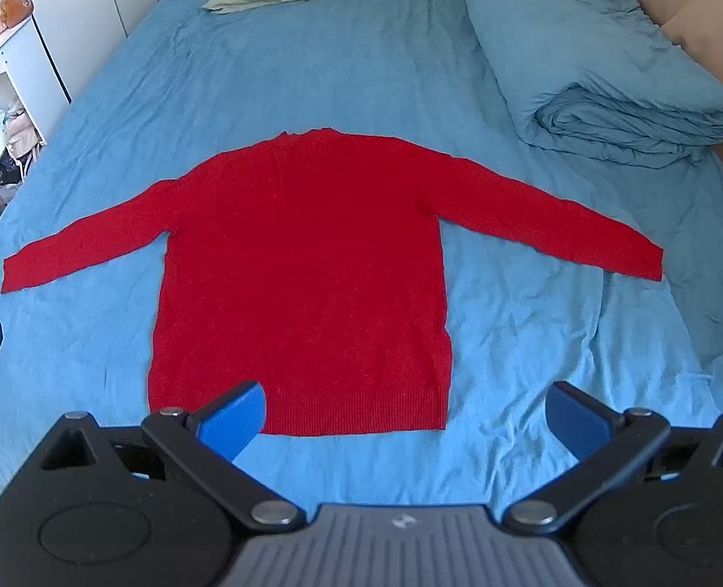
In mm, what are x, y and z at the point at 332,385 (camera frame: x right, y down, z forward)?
(-39, 122, 573)

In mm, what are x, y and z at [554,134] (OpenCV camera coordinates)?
(371, -307, 754)

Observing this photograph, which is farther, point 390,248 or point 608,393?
point 390,248

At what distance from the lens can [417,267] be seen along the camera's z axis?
656 mm

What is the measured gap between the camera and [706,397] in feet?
1.682

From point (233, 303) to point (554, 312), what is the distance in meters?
0.479

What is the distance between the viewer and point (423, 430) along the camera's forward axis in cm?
53.9

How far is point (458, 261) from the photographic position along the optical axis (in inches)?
26.15

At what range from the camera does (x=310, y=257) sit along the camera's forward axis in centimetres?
67.6

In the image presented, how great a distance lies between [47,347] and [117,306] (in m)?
0.160

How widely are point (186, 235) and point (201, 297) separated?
0.460 feet

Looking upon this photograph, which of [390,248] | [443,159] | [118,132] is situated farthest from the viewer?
[118,132]

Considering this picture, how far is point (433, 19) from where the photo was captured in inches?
42.48

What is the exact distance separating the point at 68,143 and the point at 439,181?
900 millimetres

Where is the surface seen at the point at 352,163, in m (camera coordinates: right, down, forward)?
(-0.019, -0.235, 0.776)

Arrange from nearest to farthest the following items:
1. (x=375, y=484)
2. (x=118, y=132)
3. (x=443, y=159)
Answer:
(x=375, y=484)
(x=443, y=159)
(x=118, y=132)

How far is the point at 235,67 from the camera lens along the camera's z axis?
39.69 inches

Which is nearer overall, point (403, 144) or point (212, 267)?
point (212, 267)

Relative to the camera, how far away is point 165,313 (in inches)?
25.25

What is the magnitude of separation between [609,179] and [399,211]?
0.425 metres

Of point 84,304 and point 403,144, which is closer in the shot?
point 84,304

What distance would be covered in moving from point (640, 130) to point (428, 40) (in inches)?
23.44

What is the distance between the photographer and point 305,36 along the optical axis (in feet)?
3.519
